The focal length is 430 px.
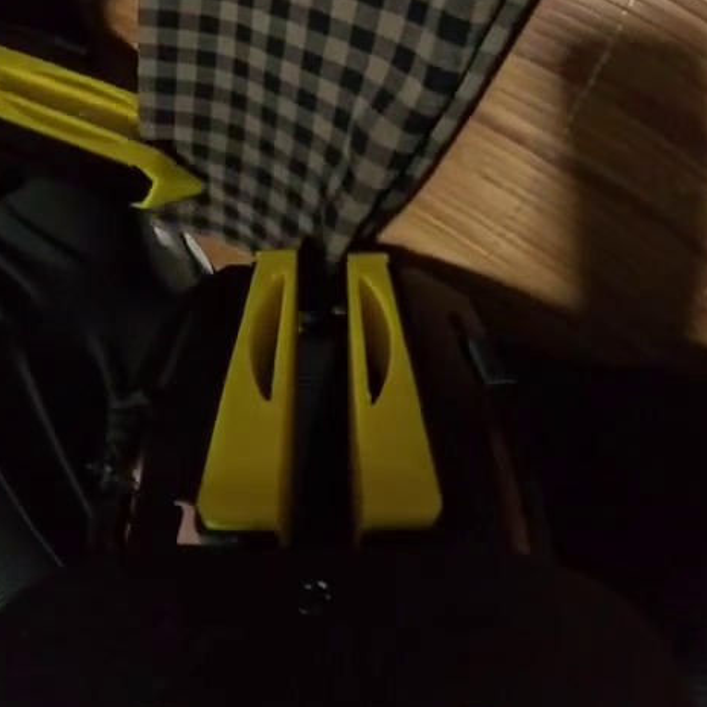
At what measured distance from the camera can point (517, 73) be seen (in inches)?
3.21

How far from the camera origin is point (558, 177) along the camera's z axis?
9.2cm

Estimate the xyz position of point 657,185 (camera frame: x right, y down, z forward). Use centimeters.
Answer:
(7.1, -3.5, 7.9)

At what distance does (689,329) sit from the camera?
9.4cm

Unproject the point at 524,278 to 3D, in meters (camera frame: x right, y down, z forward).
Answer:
(0.049, -0.020, 0.114)

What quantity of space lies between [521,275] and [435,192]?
34 millimetres

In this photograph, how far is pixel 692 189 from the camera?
0.245 ft

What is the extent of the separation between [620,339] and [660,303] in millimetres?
16

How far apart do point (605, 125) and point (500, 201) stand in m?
0.034

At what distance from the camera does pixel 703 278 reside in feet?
0.278

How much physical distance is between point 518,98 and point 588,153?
0.021 m

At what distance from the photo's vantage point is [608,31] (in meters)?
0.064

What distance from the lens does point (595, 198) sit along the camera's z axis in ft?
0.295

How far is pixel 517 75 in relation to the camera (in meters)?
0.082

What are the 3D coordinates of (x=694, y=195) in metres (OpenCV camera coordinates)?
(0.079, -0.032, 0.075)

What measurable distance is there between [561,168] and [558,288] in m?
0.034

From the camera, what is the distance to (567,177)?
91 millimetres
